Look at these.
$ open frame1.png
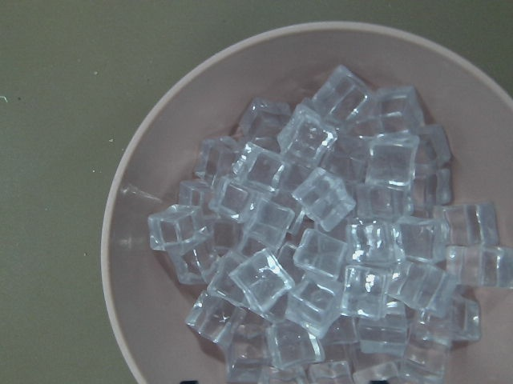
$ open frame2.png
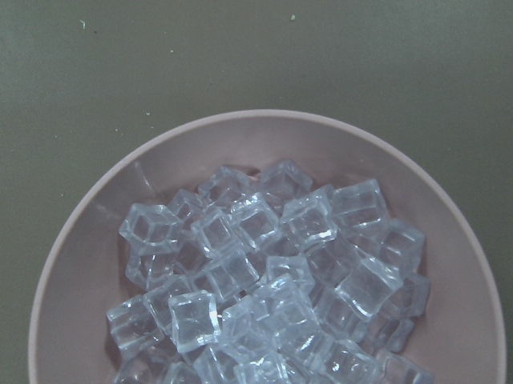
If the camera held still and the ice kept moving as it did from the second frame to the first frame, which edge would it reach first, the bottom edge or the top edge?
the top edge
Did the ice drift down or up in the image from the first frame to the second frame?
down
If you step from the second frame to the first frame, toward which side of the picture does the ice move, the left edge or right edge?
right edge
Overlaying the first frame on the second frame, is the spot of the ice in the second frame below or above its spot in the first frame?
below
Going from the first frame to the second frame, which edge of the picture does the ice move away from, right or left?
right
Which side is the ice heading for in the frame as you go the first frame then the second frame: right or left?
left
